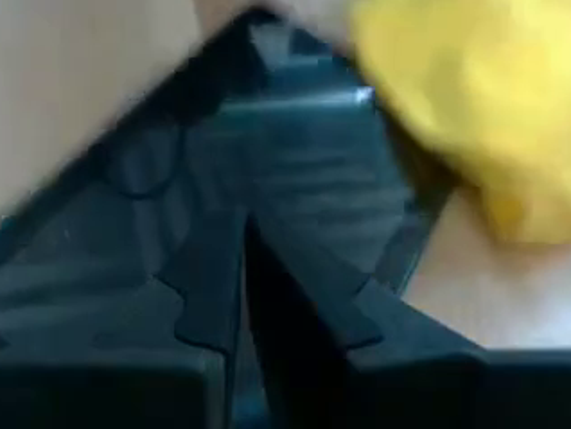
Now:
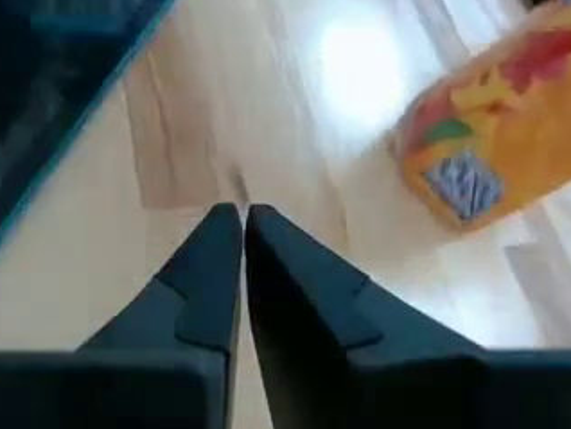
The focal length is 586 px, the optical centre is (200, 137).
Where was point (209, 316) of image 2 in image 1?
on the gripper
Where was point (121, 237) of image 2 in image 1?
out of view
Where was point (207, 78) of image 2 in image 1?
hidden
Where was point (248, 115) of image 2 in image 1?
out of view
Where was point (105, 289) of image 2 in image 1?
out of view
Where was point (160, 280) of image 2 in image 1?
on the gripper
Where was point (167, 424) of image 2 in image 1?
on the gripper
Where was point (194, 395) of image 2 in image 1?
on the gripper
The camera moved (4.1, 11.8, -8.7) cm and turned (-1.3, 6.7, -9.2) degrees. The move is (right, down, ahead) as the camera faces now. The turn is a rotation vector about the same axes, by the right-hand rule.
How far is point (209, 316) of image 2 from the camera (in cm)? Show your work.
Same point in image 1: it moves with the camera, so can't triangulate
Estimated depth ≈ 6.5 cm
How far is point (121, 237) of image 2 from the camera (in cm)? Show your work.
Same point in image 1: out of view, so can't triangulate
Estimated depth ≈ 20.7 cm
